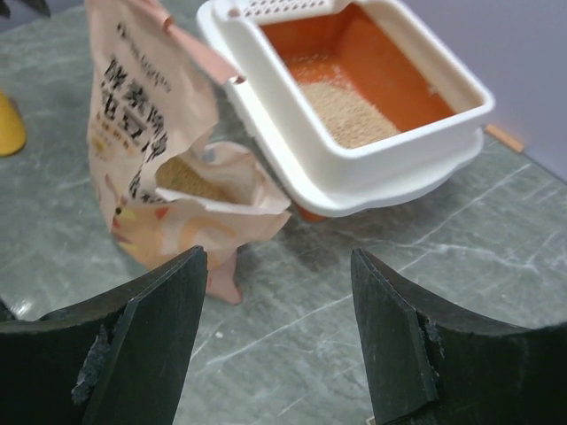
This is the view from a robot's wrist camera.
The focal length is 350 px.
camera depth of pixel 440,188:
55.4 cm
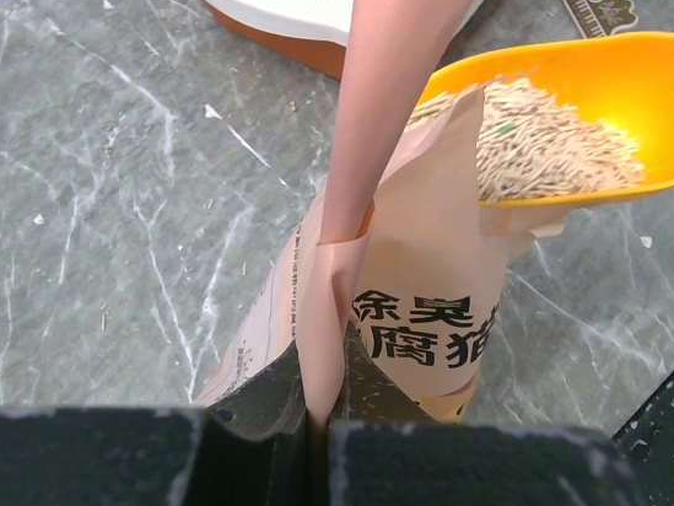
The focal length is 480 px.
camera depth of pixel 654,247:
35.7 cm
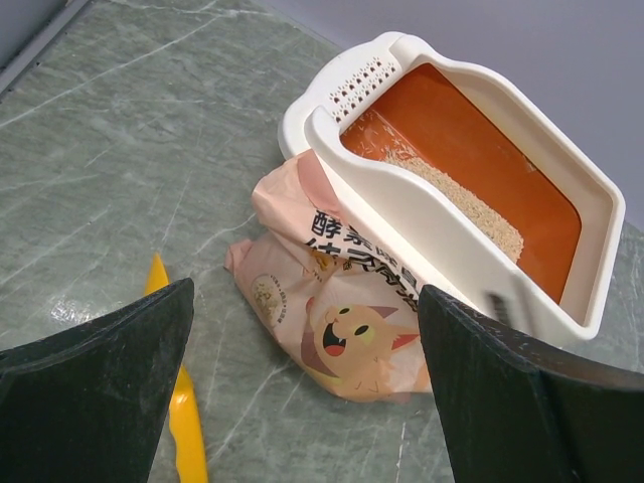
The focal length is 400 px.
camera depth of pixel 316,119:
37.2 cm
